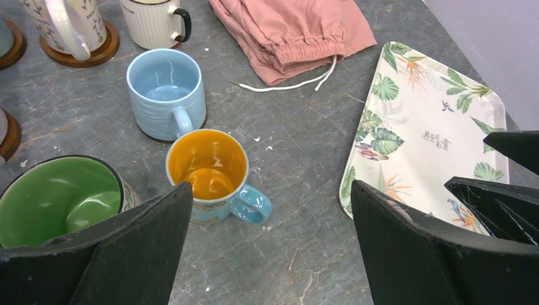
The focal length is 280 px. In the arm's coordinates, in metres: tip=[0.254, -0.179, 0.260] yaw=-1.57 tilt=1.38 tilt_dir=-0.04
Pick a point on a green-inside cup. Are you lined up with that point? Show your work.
Green-inside cup: at (64, 195)
Where the gripper would land if lowered vertically: (230, 254)
Error right in the picture ≈ -0.191 m
Error up in the picture ≈ 0.048 m
Picture right, in the arm's axes = (cos(yaw), sin(yaw)) = (cos(-1.57), sin(-1.57)) = (0.001, -1.000)
Picture up, in the arm's axes = (-sin(yaw), cos(yaw)) = (1.000, 0.001)
Move = error right × picture right + error up × picture up = -0.191 × (0.001, -1.000) + 0.048 × (1.000, 0.001) = (0.048, 0.191) m
Goal = tip + move = (0.254, -0.179) + (0.048, 0.191) = (0.302, 0.012) m
Distance to move = √(0.048² + 0.191²) = 0.197 m
Lined up (within 0.02 m)? 0.197 ≥ 0.02, so no
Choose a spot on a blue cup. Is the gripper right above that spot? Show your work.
Blue cup: at (163, 77)
Where the gripper would land if lowered vertically: (230, 254)
Error right in the picture ≈ -0.115 m
Error up in the picture ≈ 0.222 m
Picture right, in the arm's axes = (cos(yaw), sin(yaw)) = (cos(-1.57), sin(-1.57)) = (0.001, -1.000)
Picture up, in the arm's axes = (-sin(yaw), cos(yaw)) = (1.000, 0.001)
Move = error right × picture right + error up × picture up = -0.115 × (0.001, -1.000) + 0.222 × (1.000, 0.001) = (0.222, 0.115) m
Goal = tip + move = (0.254, -0.179) + (0.222, 0.115) = (0.476, -0.064) m
Distance to move = √(0.222² + 0.115²) = 0.250 m
Lined up (within 0.02 m)? 0.250 ≥ 0.02, so no
